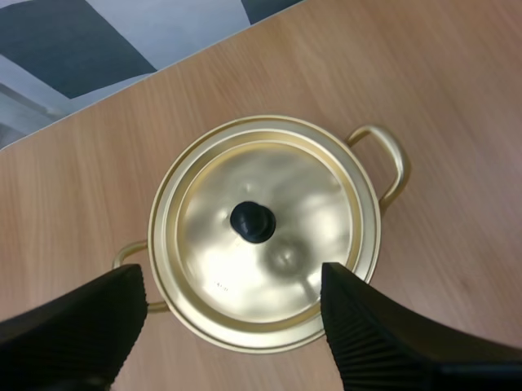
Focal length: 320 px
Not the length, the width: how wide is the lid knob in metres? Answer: 0.030
